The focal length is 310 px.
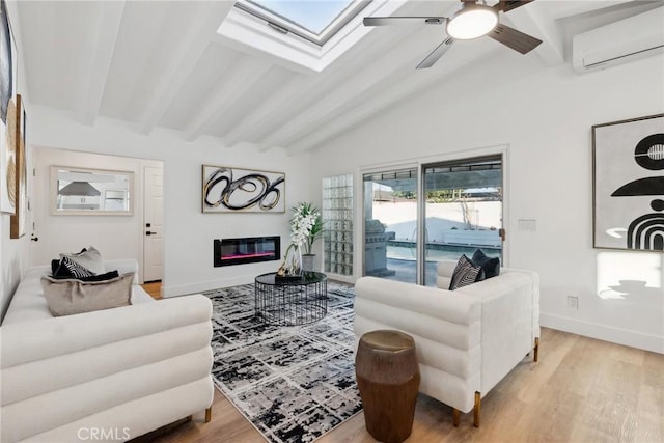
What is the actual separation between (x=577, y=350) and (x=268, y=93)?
425 cm

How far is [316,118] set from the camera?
14.7ft

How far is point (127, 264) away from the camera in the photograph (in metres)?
3.27

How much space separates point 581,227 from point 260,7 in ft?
12.2

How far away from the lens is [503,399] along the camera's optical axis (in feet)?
6.56

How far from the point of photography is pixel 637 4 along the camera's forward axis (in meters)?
2.66

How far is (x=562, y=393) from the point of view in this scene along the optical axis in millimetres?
2068

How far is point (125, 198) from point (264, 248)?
2522 mm

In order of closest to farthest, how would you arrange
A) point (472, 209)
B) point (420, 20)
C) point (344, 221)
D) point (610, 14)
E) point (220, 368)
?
point (420, 20) < point (220, 368) < point (610, 14) < point (472, 209) < point (344, 221)

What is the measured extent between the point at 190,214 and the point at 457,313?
4313 mm

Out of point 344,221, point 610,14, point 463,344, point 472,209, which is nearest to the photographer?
point 463,344

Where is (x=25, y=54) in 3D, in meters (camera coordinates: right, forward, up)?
(-2.62, 2.63, 1.43)

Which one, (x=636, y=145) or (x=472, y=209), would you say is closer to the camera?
(x=636, y=145)

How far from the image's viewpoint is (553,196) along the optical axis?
329cm

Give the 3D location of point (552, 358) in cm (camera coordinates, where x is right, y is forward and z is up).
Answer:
(185, 259, -115)

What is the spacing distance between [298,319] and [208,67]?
2886 millimetres

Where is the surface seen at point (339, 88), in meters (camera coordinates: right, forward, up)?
(0.10, 3.98, 1.71)

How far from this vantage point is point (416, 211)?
4.60m

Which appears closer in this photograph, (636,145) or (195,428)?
(195,428)

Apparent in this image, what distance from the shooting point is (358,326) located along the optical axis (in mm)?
2180

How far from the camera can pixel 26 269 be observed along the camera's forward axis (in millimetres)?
2943

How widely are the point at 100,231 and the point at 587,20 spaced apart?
22.8 ft

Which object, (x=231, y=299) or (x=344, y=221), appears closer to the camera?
(x=231, y=299)
